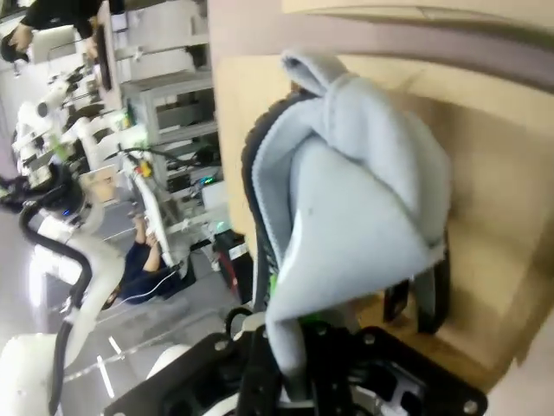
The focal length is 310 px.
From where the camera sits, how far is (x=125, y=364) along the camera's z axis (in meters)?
2.764

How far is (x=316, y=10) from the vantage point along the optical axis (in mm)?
145

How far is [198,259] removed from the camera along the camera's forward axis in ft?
12.624

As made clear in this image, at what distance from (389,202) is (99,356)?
3.645 meters

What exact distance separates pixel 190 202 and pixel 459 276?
199.8cm

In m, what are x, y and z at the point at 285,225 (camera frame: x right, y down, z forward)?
(0.003, 0.004, 0.105)

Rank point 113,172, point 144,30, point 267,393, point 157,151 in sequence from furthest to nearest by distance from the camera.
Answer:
point 144,30 → point 113,172 → point 157,151 → point 267,393

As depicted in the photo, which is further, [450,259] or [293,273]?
[450,259]

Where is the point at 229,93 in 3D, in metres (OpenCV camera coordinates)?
(-0.053, -0.135, 0.328)

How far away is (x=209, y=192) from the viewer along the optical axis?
199.1 cm

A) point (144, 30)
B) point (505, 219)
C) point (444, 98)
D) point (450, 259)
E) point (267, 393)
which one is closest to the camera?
point (267, 393)

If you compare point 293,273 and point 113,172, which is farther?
point 113,172

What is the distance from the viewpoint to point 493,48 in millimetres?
138

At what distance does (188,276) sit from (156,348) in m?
1.252

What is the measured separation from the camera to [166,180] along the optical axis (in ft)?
5.673

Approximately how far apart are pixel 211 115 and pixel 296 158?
80.26 inches

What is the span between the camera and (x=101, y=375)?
2.579 meters

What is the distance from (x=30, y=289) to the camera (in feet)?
10.009

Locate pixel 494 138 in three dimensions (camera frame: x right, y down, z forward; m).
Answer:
(0.143, -0.050, 0.165)

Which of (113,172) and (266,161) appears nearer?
(266,161)

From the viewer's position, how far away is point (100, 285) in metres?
0.468

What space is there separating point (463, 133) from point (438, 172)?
0.134 meters

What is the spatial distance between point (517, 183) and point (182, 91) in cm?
174.1
